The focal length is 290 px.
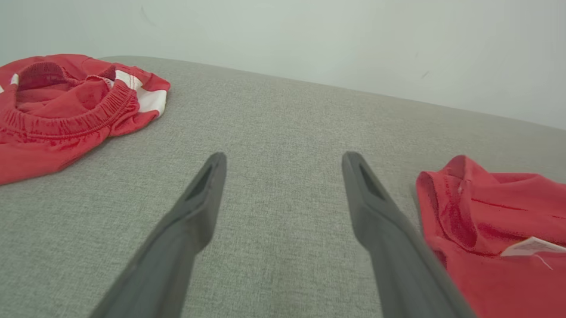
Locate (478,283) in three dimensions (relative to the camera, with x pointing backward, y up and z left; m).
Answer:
(-0.186, -0.081, -0.127)

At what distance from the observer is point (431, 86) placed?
0.59 m

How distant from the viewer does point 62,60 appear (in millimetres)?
329

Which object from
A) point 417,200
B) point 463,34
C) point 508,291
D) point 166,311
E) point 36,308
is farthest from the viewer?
point 463,34

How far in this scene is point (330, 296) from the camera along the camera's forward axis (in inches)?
6.76

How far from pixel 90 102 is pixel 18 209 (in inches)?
4.14

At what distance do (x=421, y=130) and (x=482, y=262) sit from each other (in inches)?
7.13

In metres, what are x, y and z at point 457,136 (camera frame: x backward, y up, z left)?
(-0.342, 0.028, -0.208)

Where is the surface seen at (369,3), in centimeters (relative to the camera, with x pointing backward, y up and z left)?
(-51.8, 28.5, -15.9)

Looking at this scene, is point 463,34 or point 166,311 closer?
point 166,311

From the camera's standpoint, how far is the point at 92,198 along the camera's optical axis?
20.2 cm

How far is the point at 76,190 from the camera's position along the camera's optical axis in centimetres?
20.6

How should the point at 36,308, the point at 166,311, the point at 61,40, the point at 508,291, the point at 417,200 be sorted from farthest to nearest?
the point at 61,40
the point at 417,200
the point at 508,291
the point at 36,308
the point at 166,311

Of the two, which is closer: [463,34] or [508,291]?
[508,291]

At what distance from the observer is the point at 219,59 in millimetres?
594

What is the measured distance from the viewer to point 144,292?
6.1cm

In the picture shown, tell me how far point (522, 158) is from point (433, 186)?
0.566 feet

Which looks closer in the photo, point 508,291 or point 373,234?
point 373,234

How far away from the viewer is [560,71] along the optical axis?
1.821 feet

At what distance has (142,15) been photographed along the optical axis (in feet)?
1.82

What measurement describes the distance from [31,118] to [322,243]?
24.5cm

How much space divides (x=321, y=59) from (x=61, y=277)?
0.54 meters

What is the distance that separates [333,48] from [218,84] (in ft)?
0.97
